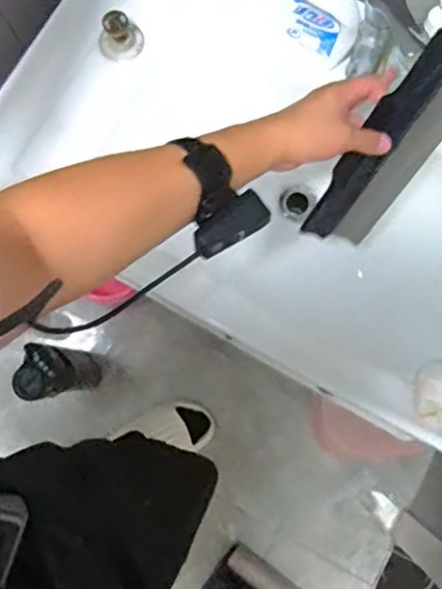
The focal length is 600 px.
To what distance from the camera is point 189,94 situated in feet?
2.78

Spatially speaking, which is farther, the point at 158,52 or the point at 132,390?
the point at 132,390

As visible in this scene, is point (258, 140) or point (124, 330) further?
point (124, 330)

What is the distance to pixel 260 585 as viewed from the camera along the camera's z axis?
4.523 feet

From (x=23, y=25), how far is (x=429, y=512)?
1328mm

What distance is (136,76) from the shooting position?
0.84 meters

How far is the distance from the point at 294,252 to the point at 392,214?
15.4cm

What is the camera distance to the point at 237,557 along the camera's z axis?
4.611ft

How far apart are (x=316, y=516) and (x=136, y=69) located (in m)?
1.12

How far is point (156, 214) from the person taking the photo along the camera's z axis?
0.48 m

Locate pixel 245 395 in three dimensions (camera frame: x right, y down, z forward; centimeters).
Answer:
(6.2, 23.7, 146.8)

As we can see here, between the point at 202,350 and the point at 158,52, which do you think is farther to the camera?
the point at 202,350

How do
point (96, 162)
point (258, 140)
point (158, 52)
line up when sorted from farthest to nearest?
point (158, 52) → point (258, 140) → point (96, 162)

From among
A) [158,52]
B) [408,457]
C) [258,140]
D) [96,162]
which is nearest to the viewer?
[96,162]

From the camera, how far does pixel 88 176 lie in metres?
0.45

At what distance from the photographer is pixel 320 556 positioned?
1464mm

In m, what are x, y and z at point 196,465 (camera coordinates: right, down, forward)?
(-0.036, 0.267, 0.988)

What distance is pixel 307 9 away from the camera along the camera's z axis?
73.4 centimetres

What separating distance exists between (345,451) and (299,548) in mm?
247

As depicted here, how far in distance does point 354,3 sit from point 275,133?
11.10 inches

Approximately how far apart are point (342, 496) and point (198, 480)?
664 millimetres

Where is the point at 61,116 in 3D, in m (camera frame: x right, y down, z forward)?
(-0.217, -0.245, 0.822)

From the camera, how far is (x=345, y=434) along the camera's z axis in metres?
1.48
